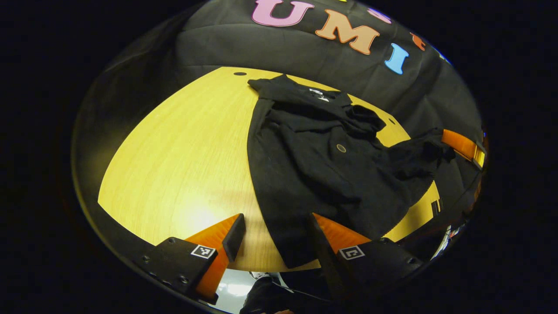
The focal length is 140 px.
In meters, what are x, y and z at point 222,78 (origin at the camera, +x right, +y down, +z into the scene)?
(-0.188, -0.305, 0.365)

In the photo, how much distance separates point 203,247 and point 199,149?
0.155 metres

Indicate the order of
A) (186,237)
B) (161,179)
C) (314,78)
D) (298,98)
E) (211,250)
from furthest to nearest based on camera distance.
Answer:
(314,78) → (298,98) → (161,179) → (186,237) → (211,250)

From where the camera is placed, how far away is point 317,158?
0.192 m

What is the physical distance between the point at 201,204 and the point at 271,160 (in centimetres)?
11.1

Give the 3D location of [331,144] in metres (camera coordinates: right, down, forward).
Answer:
(0.090, -0.027, 0.223)

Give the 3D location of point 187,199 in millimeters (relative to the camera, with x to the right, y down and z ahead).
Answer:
(-107, 55, 130)

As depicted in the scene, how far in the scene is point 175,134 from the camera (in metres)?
0.181

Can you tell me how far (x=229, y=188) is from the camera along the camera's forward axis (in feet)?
0.506

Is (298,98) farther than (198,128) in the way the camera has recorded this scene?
Yes

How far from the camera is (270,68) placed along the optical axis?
1.865ft

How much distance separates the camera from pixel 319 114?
0.851 ft

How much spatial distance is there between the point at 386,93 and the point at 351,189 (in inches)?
34.39

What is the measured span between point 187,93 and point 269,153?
30.2cm

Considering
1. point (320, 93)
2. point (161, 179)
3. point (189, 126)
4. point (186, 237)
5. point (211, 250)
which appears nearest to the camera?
point (211, 250)

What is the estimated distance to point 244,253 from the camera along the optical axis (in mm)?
110

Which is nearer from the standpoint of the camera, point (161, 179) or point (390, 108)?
point (161, 179)

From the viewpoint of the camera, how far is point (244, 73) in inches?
17.19

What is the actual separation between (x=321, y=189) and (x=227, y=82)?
41.8cm

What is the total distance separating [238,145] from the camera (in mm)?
198

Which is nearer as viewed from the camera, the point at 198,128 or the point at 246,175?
the point at 246,175

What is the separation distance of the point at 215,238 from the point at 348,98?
511 millimetres

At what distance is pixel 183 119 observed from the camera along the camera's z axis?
206 millimetres
